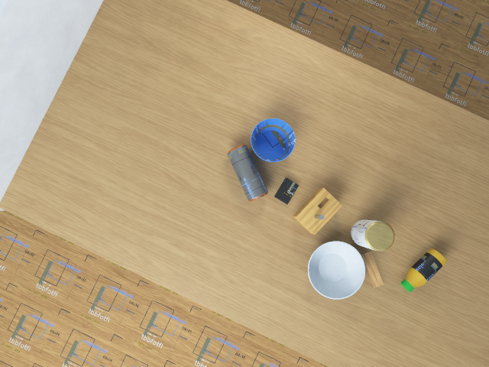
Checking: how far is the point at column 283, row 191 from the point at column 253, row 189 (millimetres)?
88

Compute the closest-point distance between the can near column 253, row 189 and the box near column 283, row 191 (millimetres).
22

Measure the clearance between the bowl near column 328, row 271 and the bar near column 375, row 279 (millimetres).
31

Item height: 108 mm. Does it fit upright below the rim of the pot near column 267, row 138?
No.

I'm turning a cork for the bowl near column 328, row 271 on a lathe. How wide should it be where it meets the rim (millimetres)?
131

